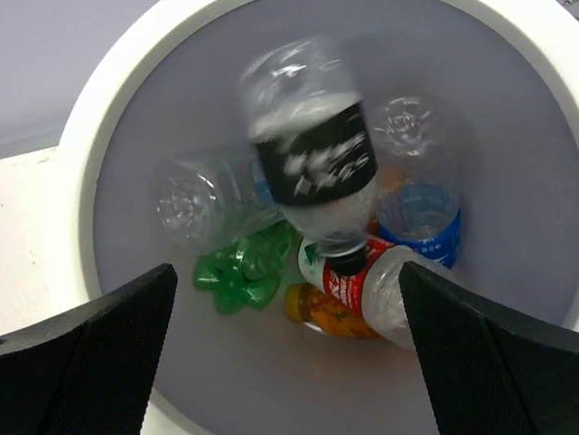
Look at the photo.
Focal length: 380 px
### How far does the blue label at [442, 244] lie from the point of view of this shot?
About 28.4 centimetres.

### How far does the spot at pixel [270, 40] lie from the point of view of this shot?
About 22.0 centimetres.

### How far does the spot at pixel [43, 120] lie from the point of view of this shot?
About 53.7 centimetres.

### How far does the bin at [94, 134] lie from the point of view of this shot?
About 18.9 centimetres.

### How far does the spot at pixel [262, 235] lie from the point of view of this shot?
About 28.9 centimetres.

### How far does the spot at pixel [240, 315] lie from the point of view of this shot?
About 29.3 centimetres.

